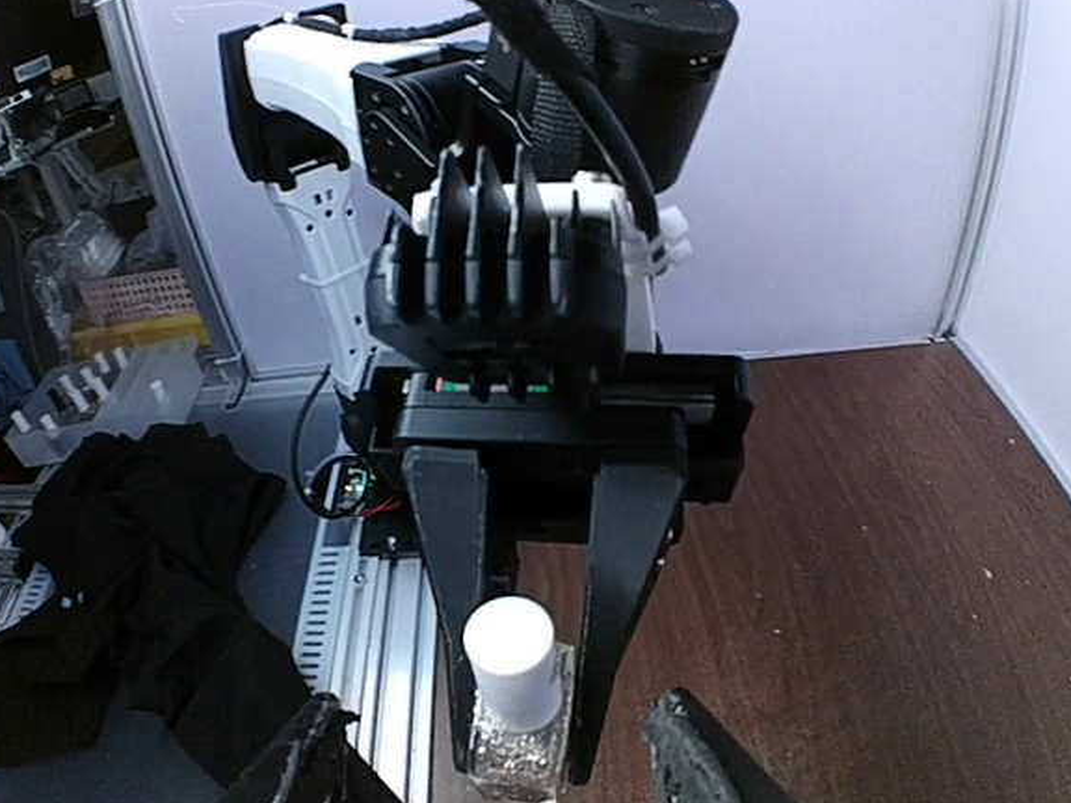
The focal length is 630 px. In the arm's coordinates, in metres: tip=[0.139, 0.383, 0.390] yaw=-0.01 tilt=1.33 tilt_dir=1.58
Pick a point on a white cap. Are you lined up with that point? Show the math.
White cap: at (508, 629)
Spot straight below the gripper: (516, 784)
Error right in the picture: about 0.002 m
Error up in the picture: about 0.018 m
Picture right, in the arm's axes = (cos(yaw), sin(yaw)) = (cos(-0.01), sin(-0.01)) = (1.000, -0.010)
Picture up, in the arm's axes = (-sin(yaw), cos(yaw)) = (0.010, 1.000)
Move = error right * picture right + error up * picture up = 0.002 * (1.000, -0.010) + 0.018 * (0.010, 1.000) = (0.002, 0.018) m
Target = tip + move = (0.139, 0.383) + (0.002, 0.018) = (0.141, 0.401) m
Length of the move = sqrt(0.002^2 + 0.018^2) = 0.018 m
Lined up (within 0.02 m)? 0.018 < 0.02, so yes
